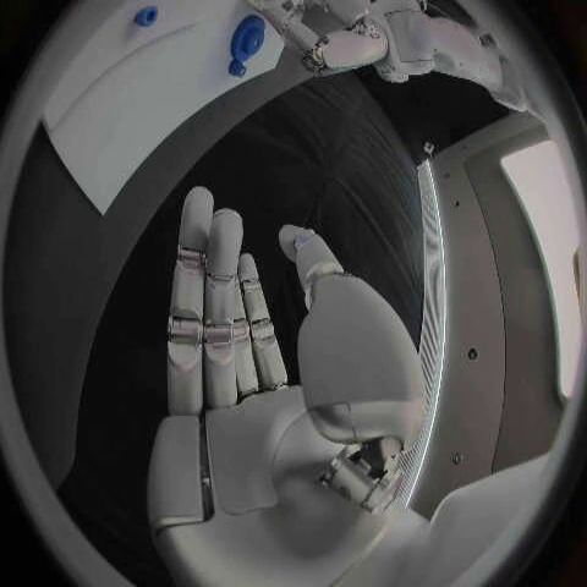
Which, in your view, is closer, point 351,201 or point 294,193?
point 294,193

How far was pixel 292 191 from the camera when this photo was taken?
2.371ft

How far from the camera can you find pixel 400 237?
1373 millimetres

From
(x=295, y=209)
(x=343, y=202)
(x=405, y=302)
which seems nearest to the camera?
(x=295, y=209)

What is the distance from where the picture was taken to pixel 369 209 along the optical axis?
1101 millimetres

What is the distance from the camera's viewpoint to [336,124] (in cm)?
100.4

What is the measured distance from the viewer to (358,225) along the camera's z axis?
1.01m

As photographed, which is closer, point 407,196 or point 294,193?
point 294,193

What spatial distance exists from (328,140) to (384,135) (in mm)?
1426

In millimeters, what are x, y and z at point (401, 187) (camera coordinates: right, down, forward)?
(1379, -1034, 1581)

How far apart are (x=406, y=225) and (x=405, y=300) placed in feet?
2.37

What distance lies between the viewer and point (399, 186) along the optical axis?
5.056ft

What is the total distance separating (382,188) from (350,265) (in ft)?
2.90

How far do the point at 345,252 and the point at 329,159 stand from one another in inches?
19.90

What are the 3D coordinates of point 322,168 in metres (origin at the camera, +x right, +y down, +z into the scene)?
(0.197, -0.599, 0.867)

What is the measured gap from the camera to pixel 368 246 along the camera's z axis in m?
1.04

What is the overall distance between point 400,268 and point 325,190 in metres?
0.97

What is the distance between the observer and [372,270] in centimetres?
104.5

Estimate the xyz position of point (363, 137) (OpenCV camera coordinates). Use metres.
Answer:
(0.715, -1.197, 1.215)

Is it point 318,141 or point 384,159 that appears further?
point 384,159

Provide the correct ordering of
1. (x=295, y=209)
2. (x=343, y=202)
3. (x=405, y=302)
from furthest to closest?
(x=405, y=302) → (x=343, y=202) → (x=295, y=209)

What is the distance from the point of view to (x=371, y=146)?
1.27 metres

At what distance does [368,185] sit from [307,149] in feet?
2.07
